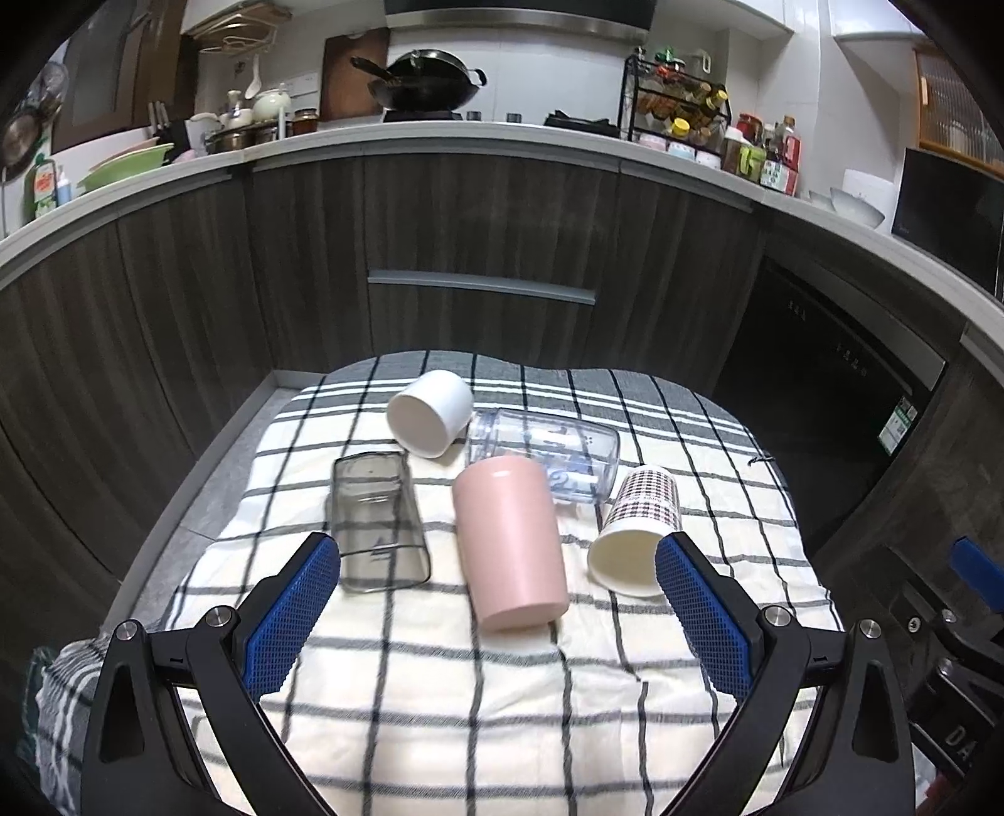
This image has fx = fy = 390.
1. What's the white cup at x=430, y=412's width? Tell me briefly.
Side to side, the width of the white cup at x=430, y=412 is about 85 millimetres.
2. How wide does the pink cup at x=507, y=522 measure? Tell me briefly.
The physical width of the pink cup at x=507, y=522 comes out to 67 millimetres.
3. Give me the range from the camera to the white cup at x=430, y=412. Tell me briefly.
The white cup at x=430, y=412 has a depth from the camera of 327 millimetres.
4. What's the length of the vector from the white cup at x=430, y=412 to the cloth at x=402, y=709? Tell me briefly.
distance from the white cup at x=430, y=412 to the cloth at x=402, y=709 is roughly 233 millimetres
